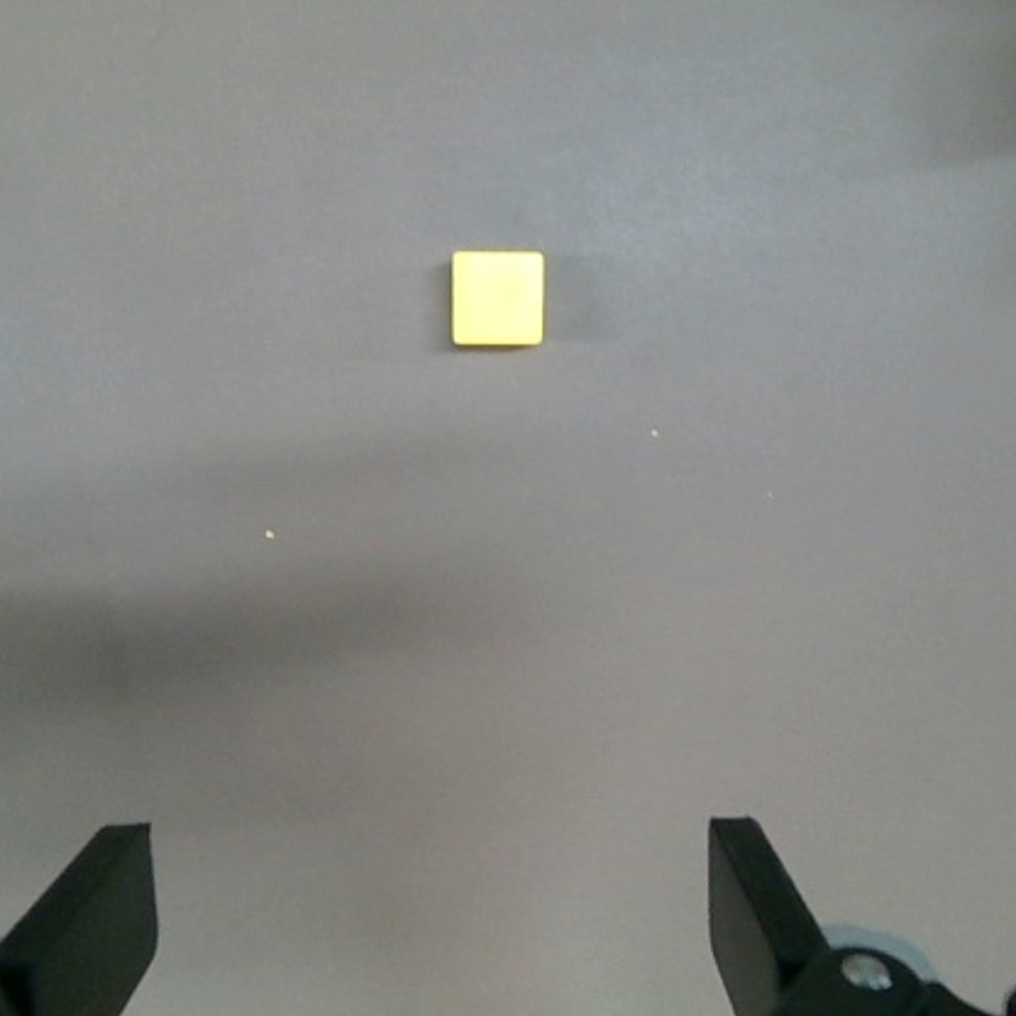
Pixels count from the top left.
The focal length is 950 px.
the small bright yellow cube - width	2.0 in.
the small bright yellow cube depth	20.4 in.
